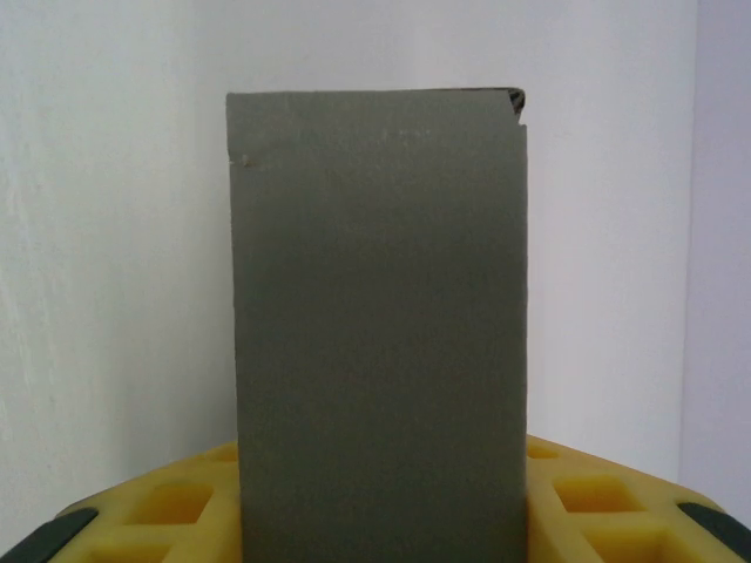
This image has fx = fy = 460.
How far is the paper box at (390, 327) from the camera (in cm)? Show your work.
Real span ≈ 4.1 cm
Opposite edges: (235, 330), (526, 325)
Span in pixels = √((526 - 235)² + (330 - 325)²) = 291 px
Depth = focal length × real span / span in pixels = 460 × 4.1 / 291 = 6.5 cm
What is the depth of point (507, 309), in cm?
6.5
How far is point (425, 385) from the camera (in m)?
0.064
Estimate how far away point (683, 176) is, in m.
0.409
